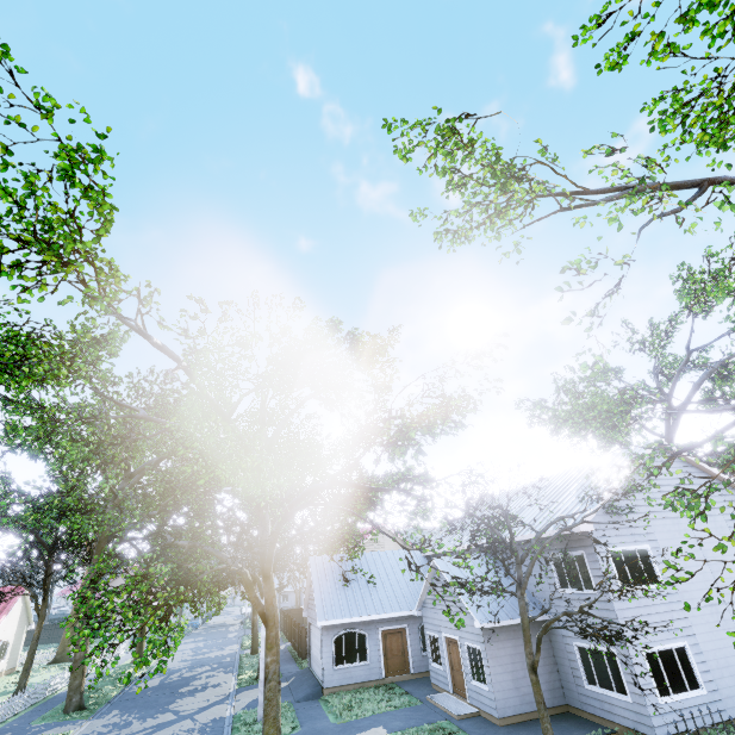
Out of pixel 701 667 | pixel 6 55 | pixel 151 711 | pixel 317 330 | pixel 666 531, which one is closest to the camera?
pixel 6 55

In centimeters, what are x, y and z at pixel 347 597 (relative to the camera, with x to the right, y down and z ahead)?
(-119, 1327, 2190)

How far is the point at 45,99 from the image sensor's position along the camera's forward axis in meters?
5.92

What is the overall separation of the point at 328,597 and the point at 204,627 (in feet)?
168

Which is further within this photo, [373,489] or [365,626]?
[365,626]

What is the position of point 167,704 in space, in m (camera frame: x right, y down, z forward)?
(-10.99, 18.50, 20.65)

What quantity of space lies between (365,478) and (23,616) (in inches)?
1660

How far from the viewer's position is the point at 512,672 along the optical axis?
576 inches

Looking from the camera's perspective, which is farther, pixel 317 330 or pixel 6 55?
pixel 317 330

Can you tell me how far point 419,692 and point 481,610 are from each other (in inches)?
265

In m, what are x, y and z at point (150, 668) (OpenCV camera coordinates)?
(-17.73, 24.62, 30.74)

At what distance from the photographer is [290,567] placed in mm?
57861

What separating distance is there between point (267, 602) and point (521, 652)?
34.2 feet

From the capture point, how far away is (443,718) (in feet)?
48.8

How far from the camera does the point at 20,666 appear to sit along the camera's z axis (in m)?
36.3

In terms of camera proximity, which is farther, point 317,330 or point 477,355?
point 317,330

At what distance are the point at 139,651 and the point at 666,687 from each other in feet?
130

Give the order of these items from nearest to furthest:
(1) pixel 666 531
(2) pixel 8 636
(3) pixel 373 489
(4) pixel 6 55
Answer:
(4) pixel 6 55
(3) pixel 373 489
(1) pixel 666 531
(2) pixel 8 636

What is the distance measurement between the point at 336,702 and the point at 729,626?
16.3 m

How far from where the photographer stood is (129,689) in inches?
979

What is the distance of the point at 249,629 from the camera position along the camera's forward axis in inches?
1991

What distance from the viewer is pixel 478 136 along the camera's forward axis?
8131mm

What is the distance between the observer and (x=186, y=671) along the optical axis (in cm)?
2856
